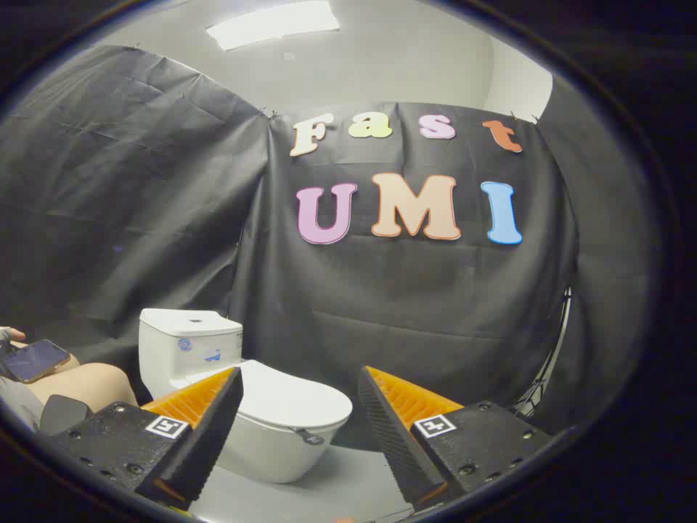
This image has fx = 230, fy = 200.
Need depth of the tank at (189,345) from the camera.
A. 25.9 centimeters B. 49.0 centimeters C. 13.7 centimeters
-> B.
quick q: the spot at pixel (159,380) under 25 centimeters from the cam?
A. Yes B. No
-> B.
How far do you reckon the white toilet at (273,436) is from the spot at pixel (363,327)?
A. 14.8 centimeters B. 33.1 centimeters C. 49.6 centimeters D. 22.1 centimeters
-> C.
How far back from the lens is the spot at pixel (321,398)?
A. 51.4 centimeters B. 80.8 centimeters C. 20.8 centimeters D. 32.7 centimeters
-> A.
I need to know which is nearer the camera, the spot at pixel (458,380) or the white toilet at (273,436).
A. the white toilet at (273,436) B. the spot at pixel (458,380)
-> A.
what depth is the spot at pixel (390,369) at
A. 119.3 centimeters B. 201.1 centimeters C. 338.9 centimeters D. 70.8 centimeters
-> D.
